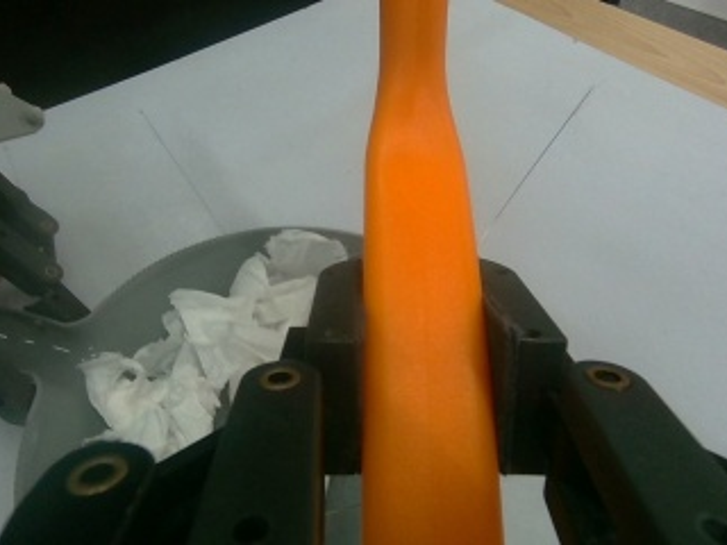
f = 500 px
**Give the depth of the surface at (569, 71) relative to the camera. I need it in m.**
approximately 0.336 metres

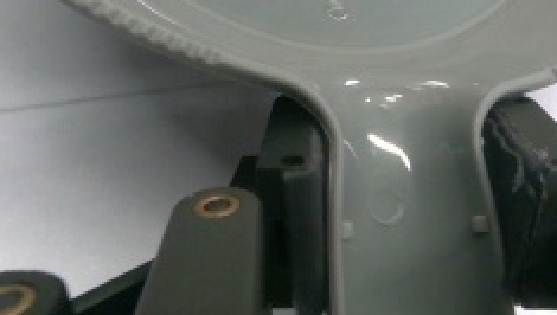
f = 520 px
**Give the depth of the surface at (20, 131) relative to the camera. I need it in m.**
approximately 0.128 metres

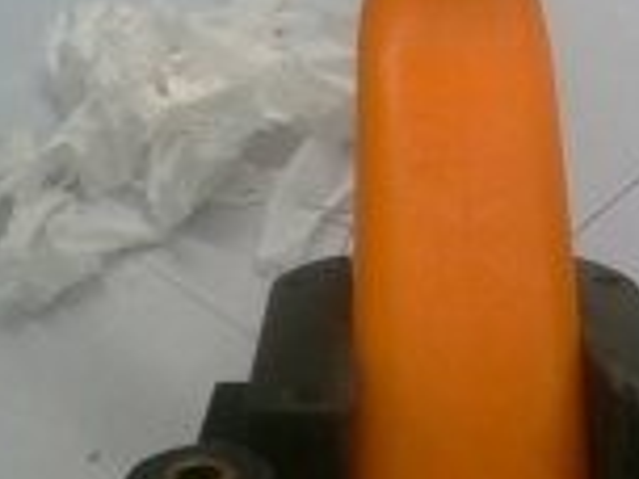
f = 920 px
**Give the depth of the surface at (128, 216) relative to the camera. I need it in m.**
approximately 0.272 metres

